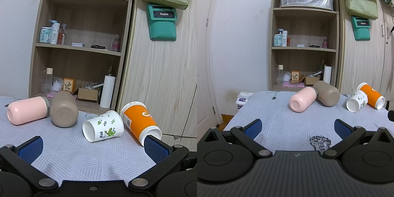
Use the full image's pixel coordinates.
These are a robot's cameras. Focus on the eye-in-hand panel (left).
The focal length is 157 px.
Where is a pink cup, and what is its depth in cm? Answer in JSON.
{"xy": [27, 110], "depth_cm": 37.0}
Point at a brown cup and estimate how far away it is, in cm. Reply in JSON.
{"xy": [64, 112], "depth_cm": 38.4}
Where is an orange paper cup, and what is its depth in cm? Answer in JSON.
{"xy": [140, 122], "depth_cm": 38.5}
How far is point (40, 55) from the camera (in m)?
0.863
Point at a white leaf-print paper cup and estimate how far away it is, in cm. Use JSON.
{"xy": [103, 126], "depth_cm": 34.8}
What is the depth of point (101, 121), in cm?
35.5
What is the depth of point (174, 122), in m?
0.737
